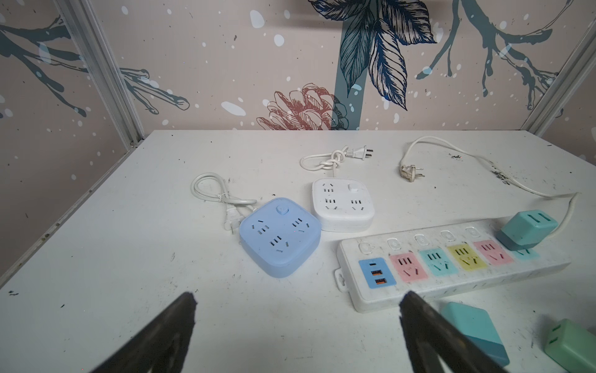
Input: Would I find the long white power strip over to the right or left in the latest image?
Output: right
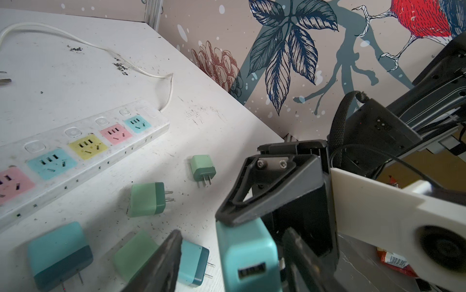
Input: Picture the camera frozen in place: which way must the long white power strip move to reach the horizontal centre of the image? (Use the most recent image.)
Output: right
